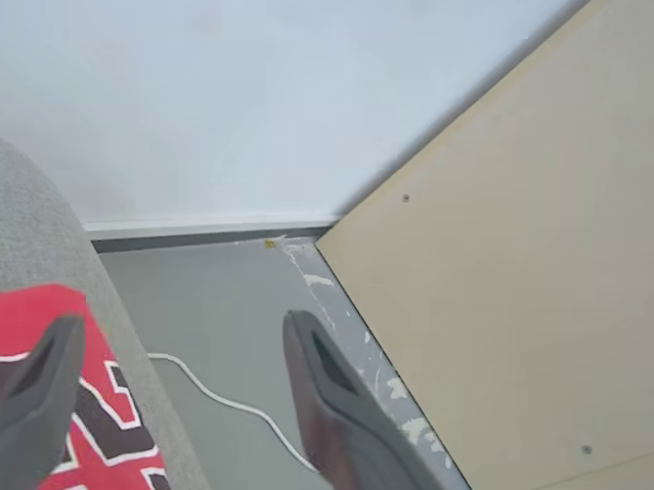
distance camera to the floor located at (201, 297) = 851 mm.
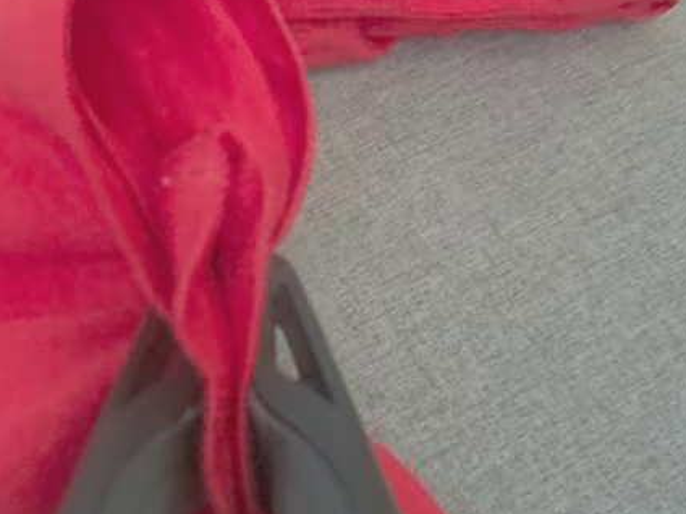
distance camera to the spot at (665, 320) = 204 mm.
